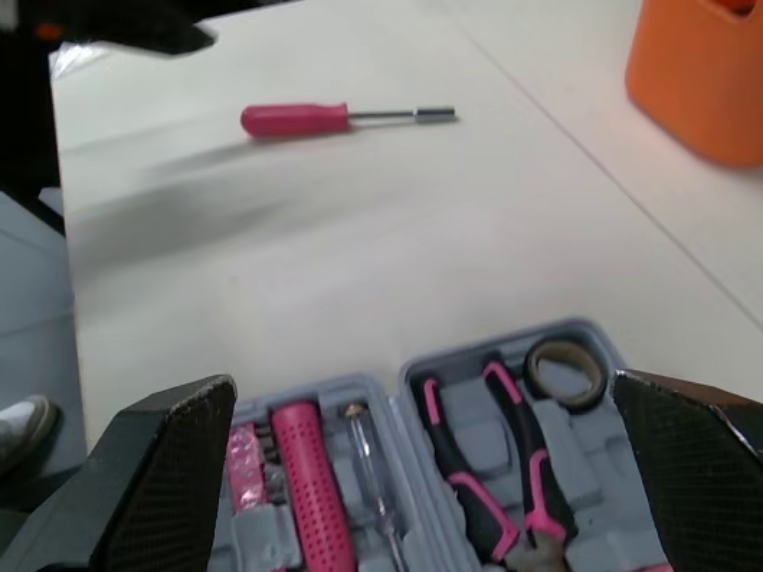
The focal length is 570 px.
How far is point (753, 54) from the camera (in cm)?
35.2
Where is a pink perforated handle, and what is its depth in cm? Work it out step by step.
Position in the image: (324, 533)
Edges: (295, 509), (340, 498)
Apparent size = sqrt((340 - 295)^2 + (509 - 498)^2) = 46 px
True size ≈ 2.2 cm
Distance = focal length * true size / apparent size = 570 * 2.2 / 46 = 27.3 cm
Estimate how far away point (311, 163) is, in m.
0.435
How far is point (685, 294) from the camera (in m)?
0.349
